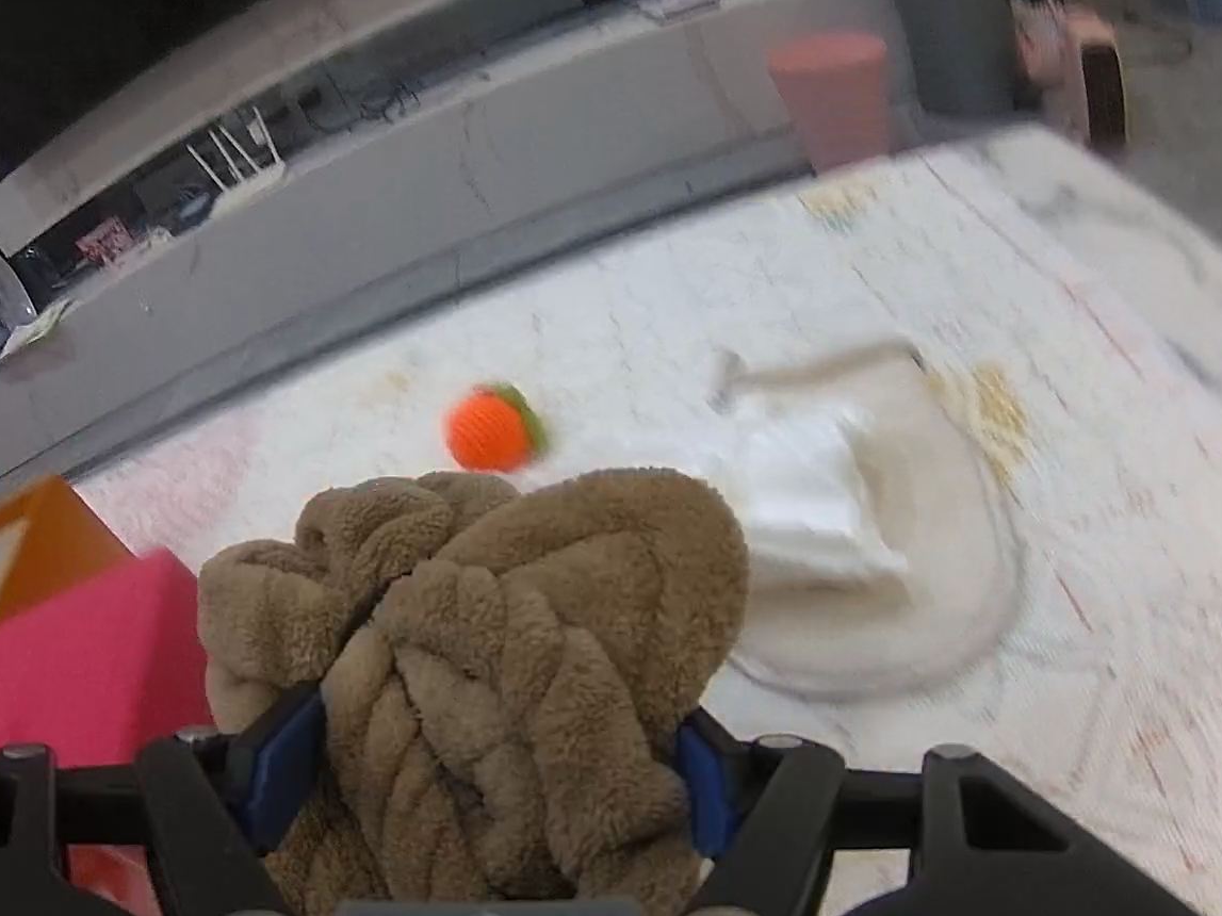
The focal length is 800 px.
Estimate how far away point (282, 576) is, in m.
0.13
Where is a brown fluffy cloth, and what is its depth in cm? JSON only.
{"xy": [494, 647], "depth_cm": 10.6}
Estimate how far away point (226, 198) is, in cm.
161.8
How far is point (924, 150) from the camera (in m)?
1.19
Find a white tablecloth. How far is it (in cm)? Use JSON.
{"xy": [1091, 647], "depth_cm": 20.9}
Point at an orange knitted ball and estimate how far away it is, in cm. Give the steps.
Location: (494, 428)
Edges: (463, 396), (521, 469)
Apparent span = √((521 - 463)² + (469 - 396)²) = 93 px
Physical span ≈ 4.5 cm
Distance = focal length · physical span / apparent span = 800 · 4.5 / 93 = 38.7 cm
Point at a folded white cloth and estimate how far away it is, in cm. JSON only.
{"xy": [812, 496], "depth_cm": 25.4}
